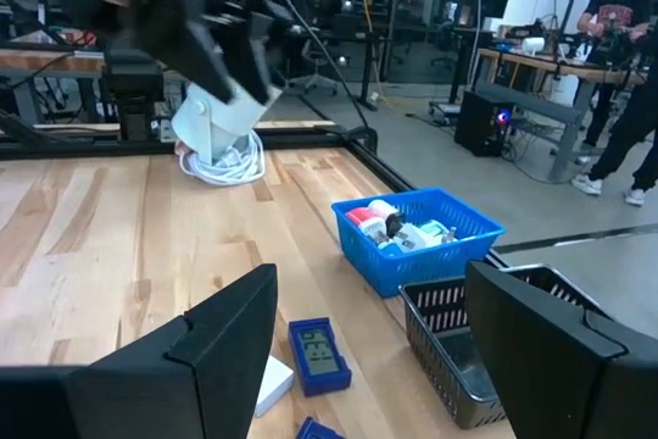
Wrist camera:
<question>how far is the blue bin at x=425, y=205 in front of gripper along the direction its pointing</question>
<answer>0.366 metres</answer>
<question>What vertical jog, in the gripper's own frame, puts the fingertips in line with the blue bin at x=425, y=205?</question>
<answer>0.099 metres down</answer>
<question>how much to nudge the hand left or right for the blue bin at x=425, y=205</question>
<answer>0.091 metres to the right</answer>
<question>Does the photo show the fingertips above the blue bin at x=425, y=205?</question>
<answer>no</answer>
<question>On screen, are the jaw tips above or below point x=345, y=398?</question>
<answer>above</answer>
